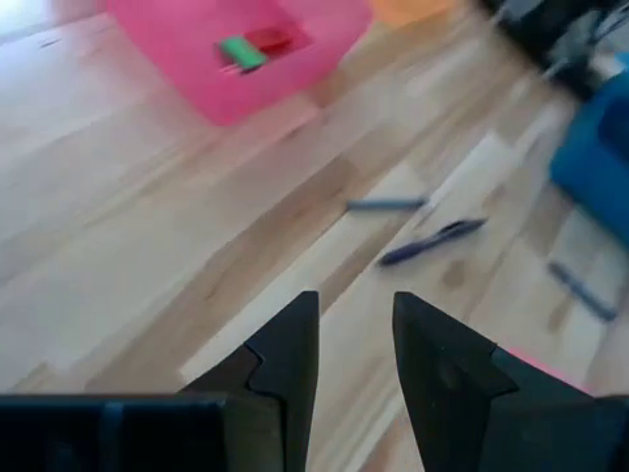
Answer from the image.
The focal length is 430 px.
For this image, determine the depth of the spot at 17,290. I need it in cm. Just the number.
25.9
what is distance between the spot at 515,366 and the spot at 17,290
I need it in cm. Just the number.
28.6
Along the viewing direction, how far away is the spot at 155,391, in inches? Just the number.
10.3
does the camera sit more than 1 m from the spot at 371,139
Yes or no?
no
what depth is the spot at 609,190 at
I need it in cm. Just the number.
46.3
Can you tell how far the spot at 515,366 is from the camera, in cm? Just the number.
6.7
